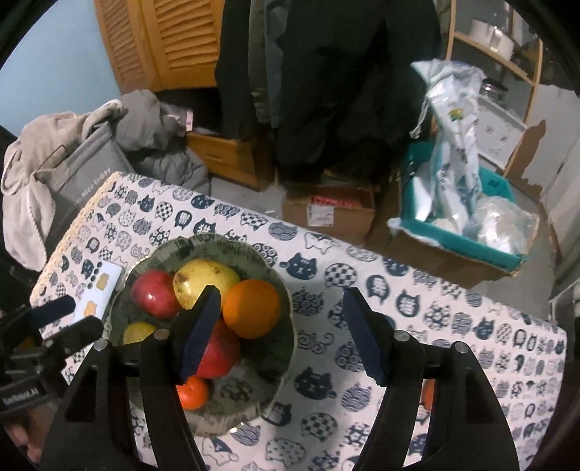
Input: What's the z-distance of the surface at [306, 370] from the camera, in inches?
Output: About 8.0 in
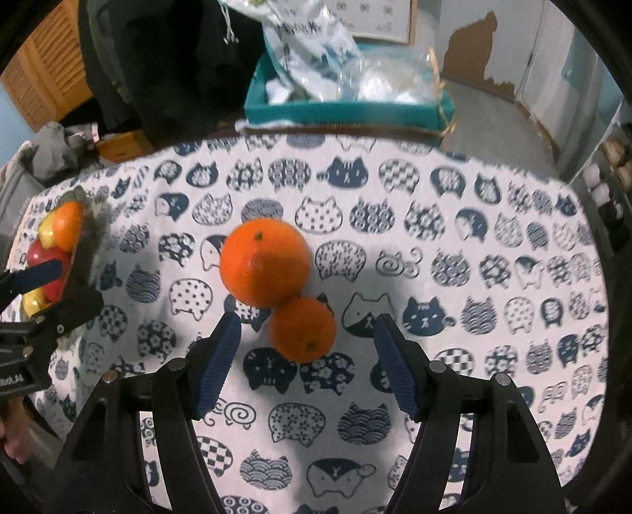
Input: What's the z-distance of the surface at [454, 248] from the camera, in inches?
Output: About 7.6 in
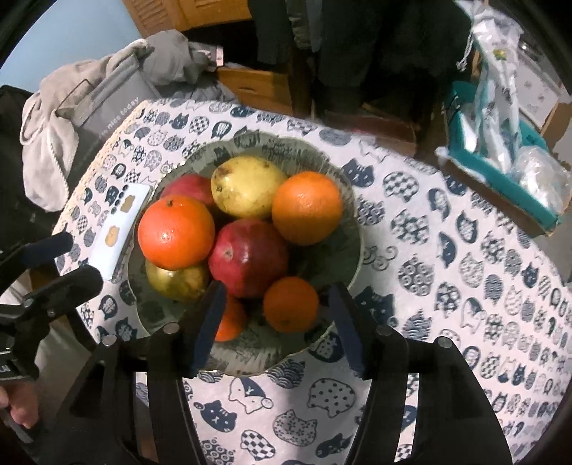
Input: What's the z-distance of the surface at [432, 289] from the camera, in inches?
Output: About 6.5 in
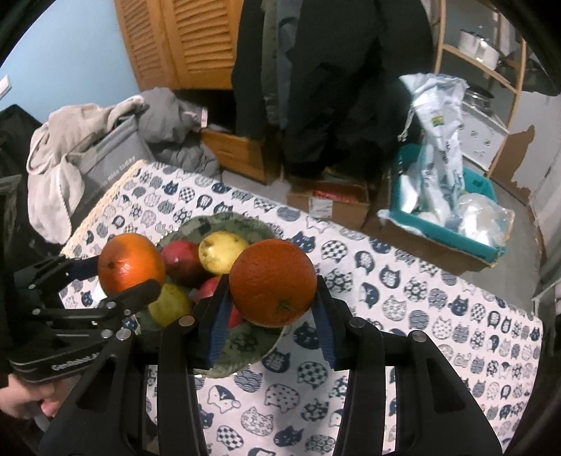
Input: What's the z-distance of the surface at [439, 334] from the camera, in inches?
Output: About 9.0 in
